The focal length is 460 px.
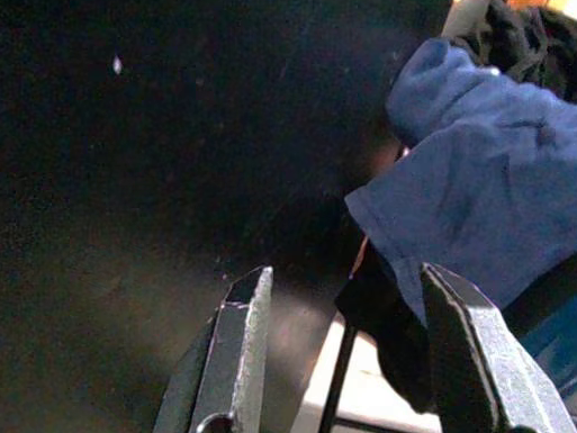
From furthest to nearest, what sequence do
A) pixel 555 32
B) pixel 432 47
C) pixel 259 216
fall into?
pixel 555 32 > pixel 432 47 > pixel 259 216

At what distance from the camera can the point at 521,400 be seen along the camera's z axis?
0.219ft

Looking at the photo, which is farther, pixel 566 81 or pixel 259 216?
pixel 566 81

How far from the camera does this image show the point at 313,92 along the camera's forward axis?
0.759ft

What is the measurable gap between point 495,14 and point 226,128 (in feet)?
1.413

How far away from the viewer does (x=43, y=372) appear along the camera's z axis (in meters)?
0.134

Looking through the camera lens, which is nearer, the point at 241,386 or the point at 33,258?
the point at 241,386

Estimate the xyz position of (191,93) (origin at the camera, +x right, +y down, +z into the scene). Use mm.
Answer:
(-31, -39, 146)

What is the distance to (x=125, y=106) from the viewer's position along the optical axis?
12.2 centimetres

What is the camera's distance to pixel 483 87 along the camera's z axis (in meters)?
0.308

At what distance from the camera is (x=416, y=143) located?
0.335 metres

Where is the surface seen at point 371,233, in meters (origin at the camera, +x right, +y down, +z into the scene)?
(0.058, 0.012, 0.317)

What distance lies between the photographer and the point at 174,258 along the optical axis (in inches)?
7.07

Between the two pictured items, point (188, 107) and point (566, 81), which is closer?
point (188, 107)

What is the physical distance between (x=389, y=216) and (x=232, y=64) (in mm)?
184

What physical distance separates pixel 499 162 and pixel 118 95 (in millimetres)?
235

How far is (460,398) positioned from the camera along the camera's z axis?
79 mm

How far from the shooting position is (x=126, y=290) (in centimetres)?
15.7

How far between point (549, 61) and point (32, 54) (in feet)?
1.773

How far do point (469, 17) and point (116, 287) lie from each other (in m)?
0.568

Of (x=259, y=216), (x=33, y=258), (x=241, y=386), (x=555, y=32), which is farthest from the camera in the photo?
(x=555, y=32)

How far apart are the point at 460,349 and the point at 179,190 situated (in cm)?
11.3

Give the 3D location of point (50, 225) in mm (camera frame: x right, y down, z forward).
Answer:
(-60, 2, 115)
